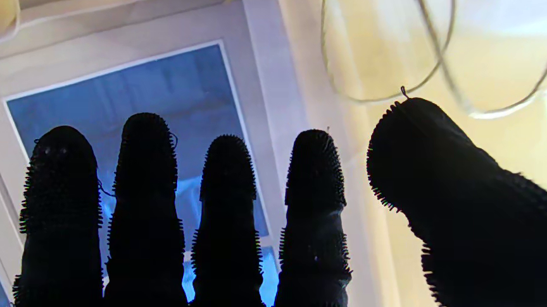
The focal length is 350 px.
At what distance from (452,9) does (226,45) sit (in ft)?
0.800

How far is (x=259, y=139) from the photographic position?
359 mm

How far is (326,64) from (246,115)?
97 mm

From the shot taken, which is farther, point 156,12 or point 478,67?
point 478,67

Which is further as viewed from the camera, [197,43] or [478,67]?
[478,67]

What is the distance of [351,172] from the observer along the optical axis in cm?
38.0

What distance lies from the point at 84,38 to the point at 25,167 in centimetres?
14.1

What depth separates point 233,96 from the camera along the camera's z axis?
351 mm

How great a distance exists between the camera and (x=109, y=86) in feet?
1.073

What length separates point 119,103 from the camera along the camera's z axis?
13.06 inches

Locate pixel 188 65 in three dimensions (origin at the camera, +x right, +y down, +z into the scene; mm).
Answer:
(-84, -87, 339)

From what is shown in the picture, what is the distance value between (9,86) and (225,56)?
212 millimetres

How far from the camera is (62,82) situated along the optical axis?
0.317 m

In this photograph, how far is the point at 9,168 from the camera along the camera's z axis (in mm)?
310

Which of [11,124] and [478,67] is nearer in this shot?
[11,124]

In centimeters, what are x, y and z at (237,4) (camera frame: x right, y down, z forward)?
(-3.7, -14.8, 34.8)

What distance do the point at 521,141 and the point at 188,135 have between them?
36.8 centimetres

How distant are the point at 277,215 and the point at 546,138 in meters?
0.314

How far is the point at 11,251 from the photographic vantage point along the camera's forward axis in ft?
1.027

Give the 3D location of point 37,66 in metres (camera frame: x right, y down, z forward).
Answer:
(-0.228, -0.085, 0.310)

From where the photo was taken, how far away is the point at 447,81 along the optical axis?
40.2 centimetres
